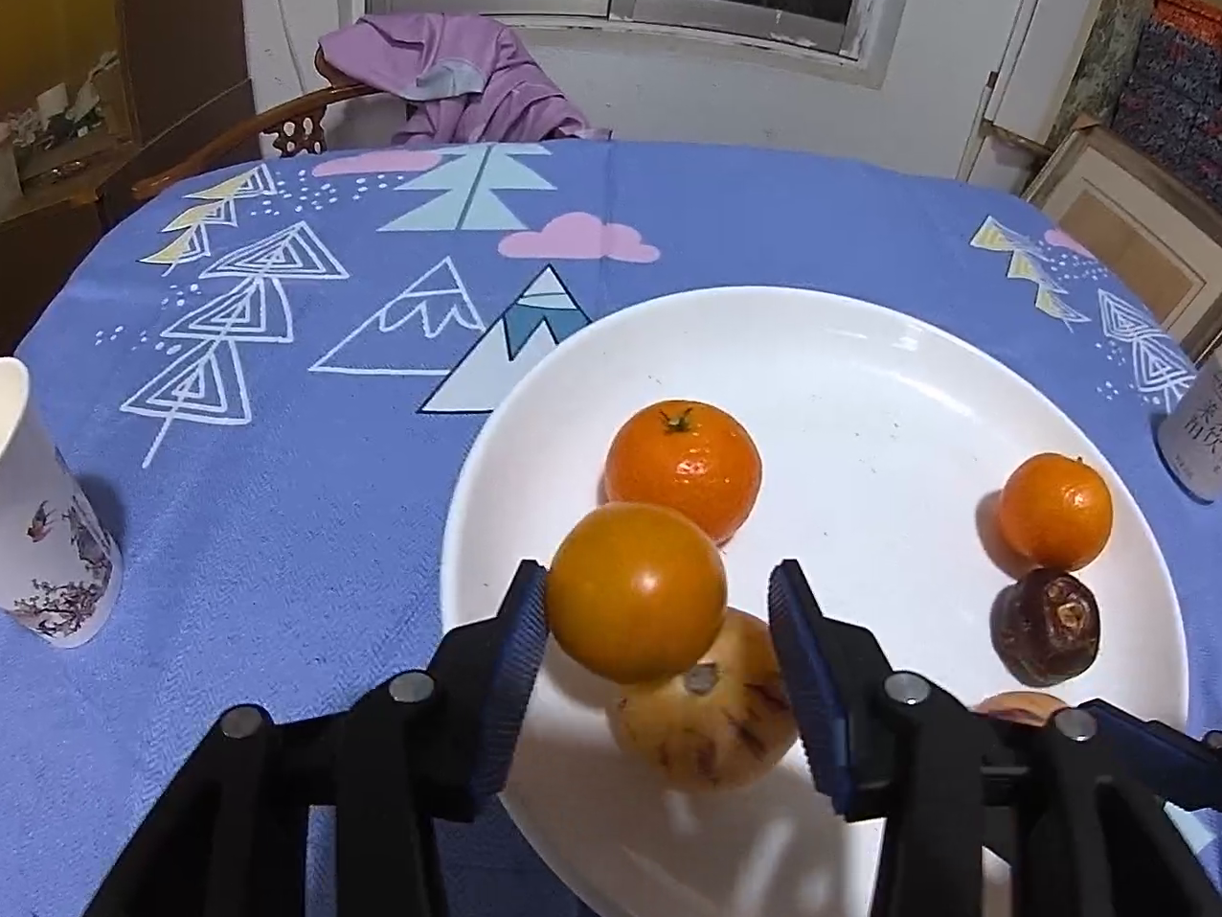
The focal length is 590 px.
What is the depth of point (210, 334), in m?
0.232
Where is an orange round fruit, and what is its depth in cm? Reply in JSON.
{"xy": [637, 580], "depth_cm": 10.8}
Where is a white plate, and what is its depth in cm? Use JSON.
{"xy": [882, 424], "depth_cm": 23.6}
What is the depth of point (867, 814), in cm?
6.4
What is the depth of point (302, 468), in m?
0.191
